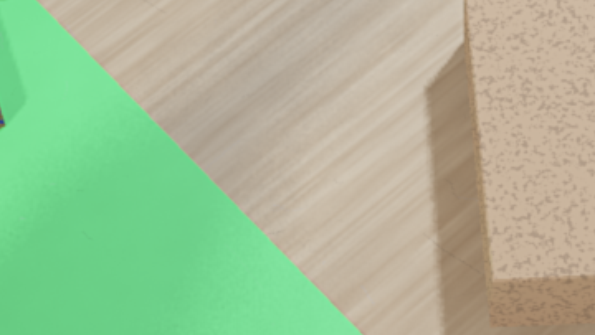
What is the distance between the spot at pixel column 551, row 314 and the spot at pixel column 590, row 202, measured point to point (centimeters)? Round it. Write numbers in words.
four centimetres

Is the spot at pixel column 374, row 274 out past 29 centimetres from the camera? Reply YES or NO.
YES

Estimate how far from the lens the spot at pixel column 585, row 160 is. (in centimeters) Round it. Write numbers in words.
forty-nine centimetres

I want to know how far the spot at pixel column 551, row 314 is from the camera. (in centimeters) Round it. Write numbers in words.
forty-nine centimetres

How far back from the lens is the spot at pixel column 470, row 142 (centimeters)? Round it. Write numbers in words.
fifty-five centimetres

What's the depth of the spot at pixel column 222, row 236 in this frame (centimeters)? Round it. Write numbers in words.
fifty-three centimetres

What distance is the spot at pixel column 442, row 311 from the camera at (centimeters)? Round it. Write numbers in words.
fifty-one centimetres

